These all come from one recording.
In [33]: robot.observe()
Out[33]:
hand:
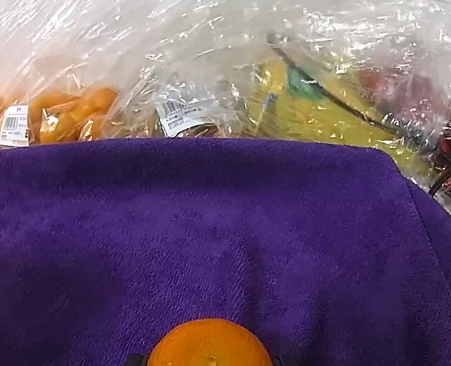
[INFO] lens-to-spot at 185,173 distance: 208 millimetres
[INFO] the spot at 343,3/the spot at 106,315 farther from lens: The spot at 343,3
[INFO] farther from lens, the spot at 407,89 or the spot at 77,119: The spot at 77,119
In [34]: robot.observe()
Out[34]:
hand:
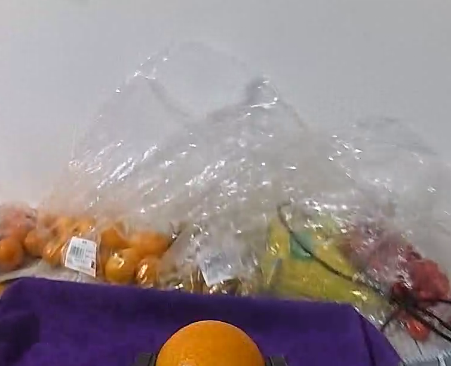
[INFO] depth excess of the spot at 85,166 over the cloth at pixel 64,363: 127 millimetres
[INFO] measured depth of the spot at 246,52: 399 millimetres
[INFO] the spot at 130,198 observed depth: 399 millimetres
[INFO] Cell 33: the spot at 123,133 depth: 254 millimetres
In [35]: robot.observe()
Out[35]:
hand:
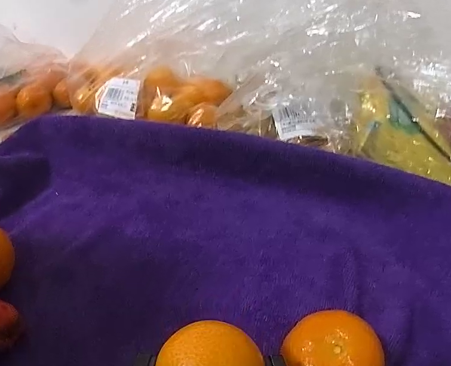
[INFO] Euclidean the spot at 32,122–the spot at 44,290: 156 millimetres
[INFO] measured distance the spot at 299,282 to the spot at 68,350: 118 millimetres
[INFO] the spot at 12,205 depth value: 225 millimetres
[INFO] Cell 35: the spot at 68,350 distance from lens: 142 millimetres
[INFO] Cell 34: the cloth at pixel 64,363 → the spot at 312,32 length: 416 millimetres
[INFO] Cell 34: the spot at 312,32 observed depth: 384 millimetres
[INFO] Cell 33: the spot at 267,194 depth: 200 millimetres
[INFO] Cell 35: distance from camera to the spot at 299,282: 179 millimetres
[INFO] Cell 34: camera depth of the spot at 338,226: 330 millimetres
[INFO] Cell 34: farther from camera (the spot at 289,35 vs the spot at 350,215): The spot at 289,35
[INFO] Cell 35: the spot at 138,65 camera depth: 329 millimetres
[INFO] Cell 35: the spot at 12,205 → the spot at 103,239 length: 83 millimetres
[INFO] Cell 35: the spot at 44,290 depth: 169 millimetres
